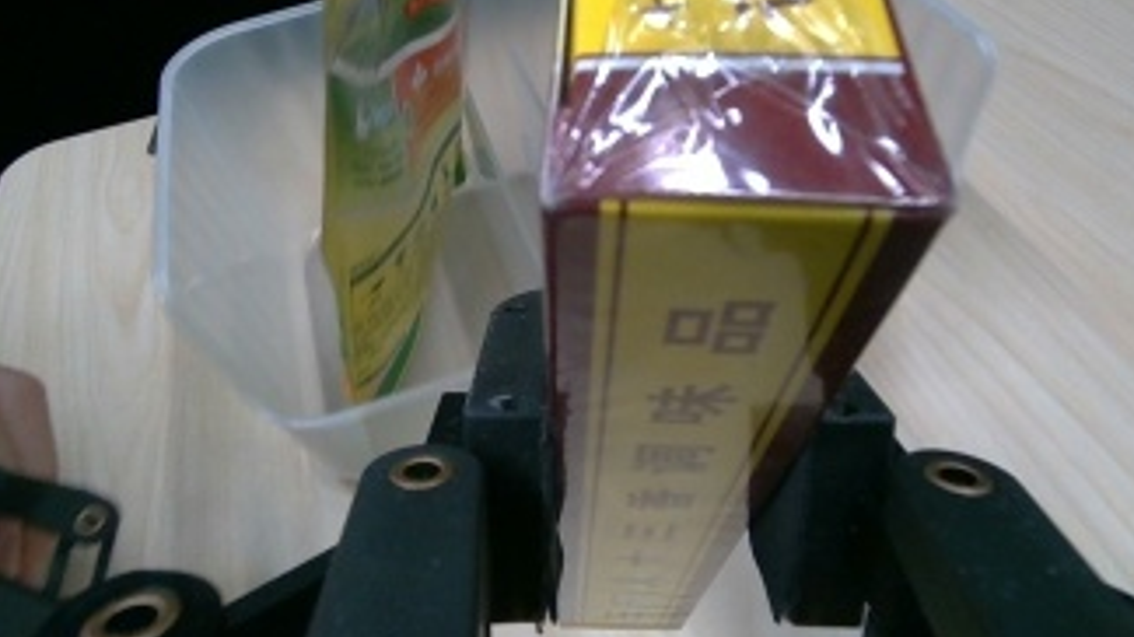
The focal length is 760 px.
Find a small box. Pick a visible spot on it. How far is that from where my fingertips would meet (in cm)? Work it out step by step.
Where the fingertips would meet: at (629, 352), depth ≈ 11.2 cm
Small box: at (729, 246), depth ≈ 4.8 cm
Ahead = object depth - fingertip depth = 4.8 - 11.2 = -6.4 cm
Right of the fingertips ≈ 0.1 cm
Down from the fingertips ≈ -1.1 cm
Straight-line distance = √(ahead² + right² + down²) = √((-6.4)² + 0.1² + (-1.1)²) = 6.5 cm
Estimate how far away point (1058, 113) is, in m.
0.33
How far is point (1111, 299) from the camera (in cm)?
26.5
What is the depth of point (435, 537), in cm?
6.2
